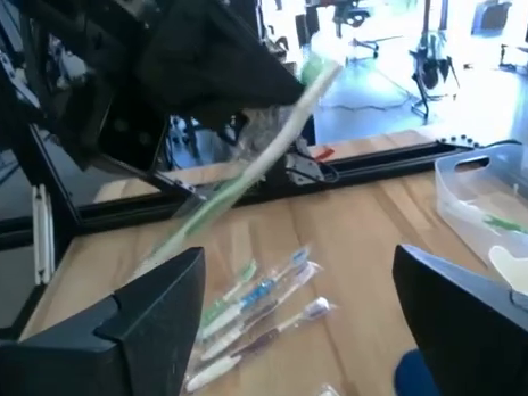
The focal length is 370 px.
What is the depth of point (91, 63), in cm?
18.7
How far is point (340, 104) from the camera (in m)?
3.422
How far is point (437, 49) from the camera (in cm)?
317.0
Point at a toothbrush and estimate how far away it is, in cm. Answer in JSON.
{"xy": [319, 307], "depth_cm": 42.7}
